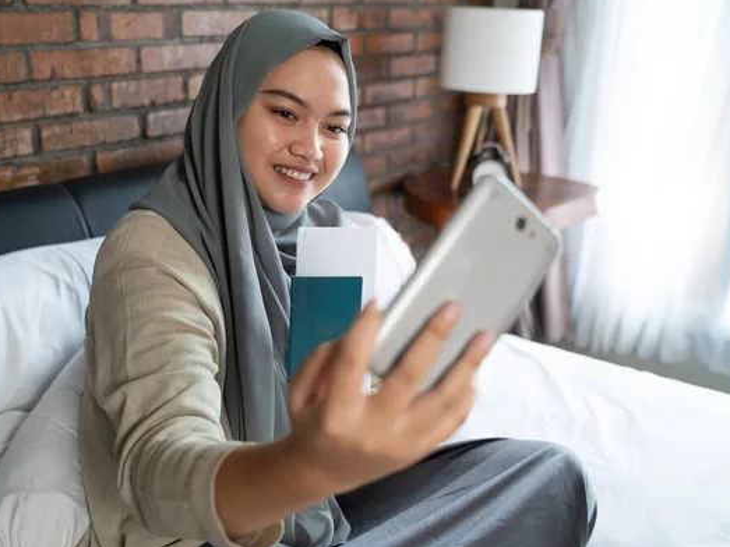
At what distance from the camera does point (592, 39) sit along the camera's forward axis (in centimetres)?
253

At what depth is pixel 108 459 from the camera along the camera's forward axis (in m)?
0.92

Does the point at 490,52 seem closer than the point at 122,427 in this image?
No

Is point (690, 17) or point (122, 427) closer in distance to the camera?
point (122, 427)

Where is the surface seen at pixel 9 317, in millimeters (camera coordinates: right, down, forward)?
(-543, 67, 1152)

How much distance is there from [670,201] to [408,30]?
1019 millimetres

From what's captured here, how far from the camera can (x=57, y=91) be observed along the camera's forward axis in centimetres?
151

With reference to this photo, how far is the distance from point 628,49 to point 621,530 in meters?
1.76

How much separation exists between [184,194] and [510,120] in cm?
192

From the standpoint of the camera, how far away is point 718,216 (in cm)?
239

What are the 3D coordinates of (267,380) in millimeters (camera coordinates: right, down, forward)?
(-124, 135, 959)

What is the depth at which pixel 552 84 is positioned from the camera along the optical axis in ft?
8.56

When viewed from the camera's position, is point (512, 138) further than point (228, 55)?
Yes

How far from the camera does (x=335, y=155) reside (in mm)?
1167

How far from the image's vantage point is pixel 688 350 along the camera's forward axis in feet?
8.37

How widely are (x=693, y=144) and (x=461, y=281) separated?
2113 millimetres

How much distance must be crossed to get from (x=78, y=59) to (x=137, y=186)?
0.92 feet

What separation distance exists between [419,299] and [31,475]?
24.3 inches

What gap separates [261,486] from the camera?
52 centimetres

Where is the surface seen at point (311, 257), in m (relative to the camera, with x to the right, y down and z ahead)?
(-0.08, -0.02, 1.16)

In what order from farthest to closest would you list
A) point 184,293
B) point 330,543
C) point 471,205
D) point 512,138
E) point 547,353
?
1. point 512,138
2. point 547,353
3. point 330,543
4. point 184,293
5. point 471,205

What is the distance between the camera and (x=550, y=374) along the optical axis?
1667 millimetres

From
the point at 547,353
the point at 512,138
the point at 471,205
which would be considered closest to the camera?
the point at 471,205
